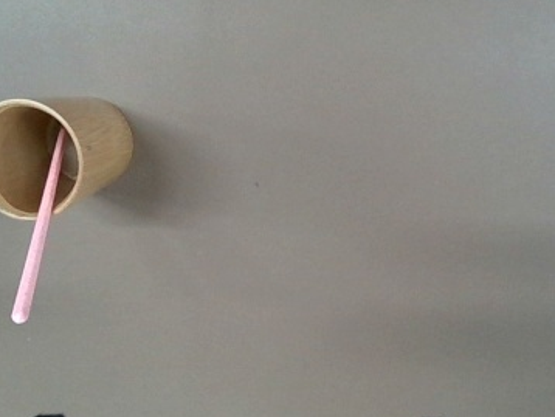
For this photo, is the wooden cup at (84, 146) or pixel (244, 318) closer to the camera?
the wooden cup at (84, 146)
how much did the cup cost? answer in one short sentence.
i can't tell the cup's price from a photo.
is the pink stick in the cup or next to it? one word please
in
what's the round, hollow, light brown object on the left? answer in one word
cup
